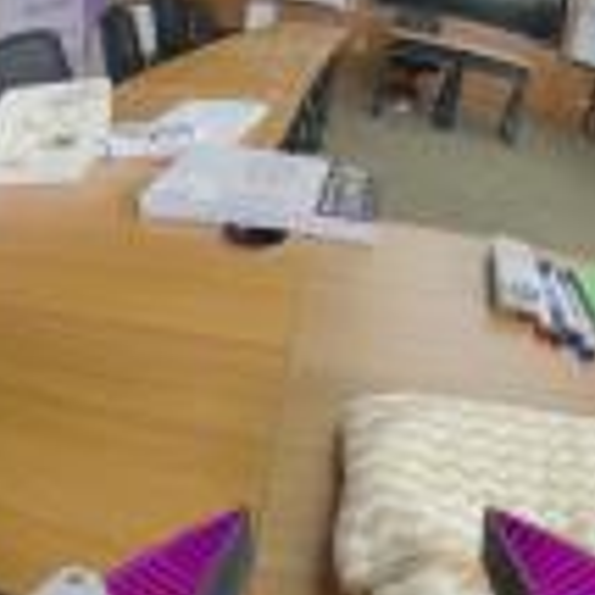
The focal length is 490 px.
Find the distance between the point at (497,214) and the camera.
Approximately 98.4 inches
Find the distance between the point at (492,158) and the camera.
Approximately 131.4 inches
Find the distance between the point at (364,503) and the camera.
Approximately 9.3 inches
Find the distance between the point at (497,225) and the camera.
Approximately 93.7 inches
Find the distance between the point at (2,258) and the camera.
Approximately 18.9 inches
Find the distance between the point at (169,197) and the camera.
Approximately 21.9 inches
